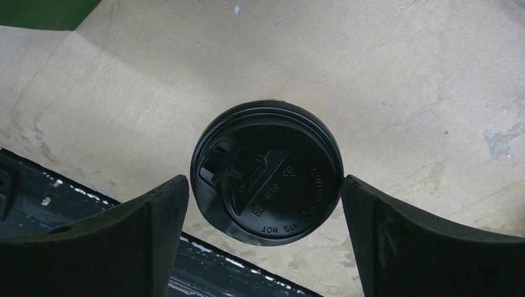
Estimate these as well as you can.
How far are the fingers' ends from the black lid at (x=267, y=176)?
0.4 cm
